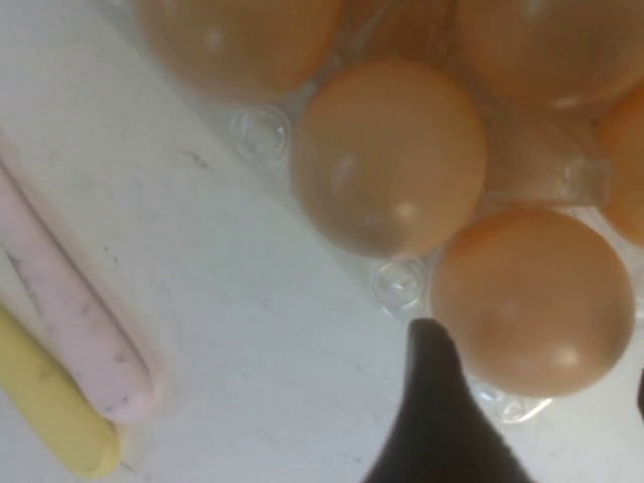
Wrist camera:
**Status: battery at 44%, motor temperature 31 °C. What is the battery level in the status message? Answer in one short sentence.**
The battery is at 44%.

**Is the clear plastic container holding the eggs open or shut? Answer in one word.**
Shut

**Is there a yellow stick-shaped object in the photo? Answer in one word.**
Yes

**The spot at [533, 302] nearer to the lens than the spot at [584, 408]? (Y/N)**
Y

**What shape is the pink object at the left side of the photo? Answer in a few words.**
A long, thin stick

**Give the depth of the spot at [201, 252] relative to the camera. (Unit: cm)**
The depth is 19.3 cm.

